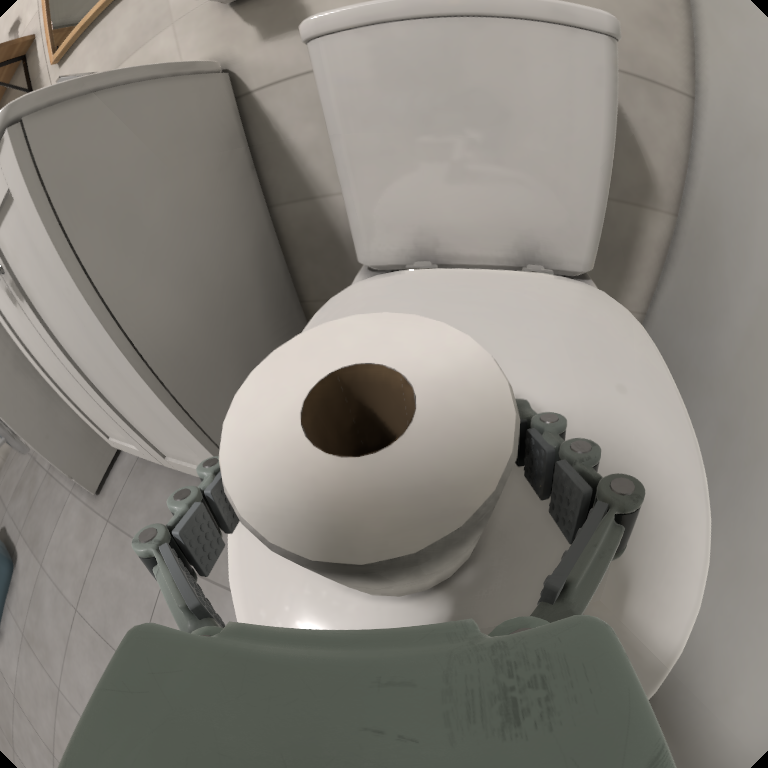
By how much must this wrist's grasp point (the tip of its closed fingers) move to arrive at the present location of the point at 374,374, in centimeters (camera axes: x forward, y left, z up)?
(-2.5, 0.1, 3.0)

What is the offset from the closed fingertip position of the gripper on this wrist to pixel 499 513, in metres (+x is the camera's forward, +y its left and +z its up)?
(0.016, -0.069, -0.047)

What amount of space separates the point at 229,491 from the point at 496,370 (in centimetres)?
9.8

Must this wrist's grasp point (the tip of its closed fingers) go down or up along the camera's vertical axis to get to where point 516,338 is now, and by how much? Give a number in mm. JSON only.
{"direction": "up", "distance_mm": 66}

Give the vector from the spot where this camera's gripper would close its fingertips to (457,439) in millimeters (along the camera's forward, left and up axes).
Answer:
(-55, -25, 10)

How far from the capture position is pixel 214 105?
1.120ft

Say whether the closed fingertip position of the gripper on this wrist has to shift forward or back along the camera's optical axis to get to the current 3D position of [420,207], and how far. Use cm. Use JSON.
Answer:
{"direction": "forward", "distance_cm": 21.7}

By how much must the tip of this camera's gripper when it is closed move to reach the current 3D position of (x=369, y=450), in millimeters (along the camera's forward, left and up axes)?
(17, 5, -8)

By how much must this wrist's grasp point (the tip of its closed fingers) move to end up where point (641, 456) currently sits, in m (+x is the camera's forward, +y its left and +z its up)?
(0.018, -0.179, -0.023)

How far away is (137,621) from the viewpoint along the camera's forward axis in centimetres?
46.1

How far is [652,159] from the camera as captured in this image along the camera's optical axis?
1.047ft

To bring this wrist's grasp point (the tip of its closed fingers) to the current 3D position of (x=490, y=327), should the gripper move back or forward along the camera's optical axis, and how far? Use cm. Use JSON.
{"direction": "forward", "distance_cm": 12.2}

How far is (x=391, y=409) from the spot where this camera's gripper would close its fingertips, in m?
0.02

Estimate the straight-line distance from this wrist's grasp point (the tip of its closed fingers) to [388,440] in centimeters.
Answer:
1.2

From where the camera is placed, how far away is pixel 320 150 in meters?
0.46

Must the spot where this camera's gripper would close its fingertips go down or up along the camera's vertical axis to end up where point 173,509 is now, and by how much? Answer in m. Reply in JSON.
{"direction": "down", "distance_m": 0.019}

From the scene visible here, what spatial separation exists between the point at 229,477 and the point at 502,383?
96 millimetres

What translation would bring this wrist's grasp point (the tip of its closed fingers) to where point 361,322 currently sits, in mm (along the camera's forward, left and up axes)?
(-10, 7, 53)

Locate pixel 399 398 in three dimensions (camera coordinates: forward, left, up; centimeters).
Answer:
(12.6, -0.6, -0.6)

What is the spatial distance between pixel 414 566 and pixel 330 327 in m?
0.10
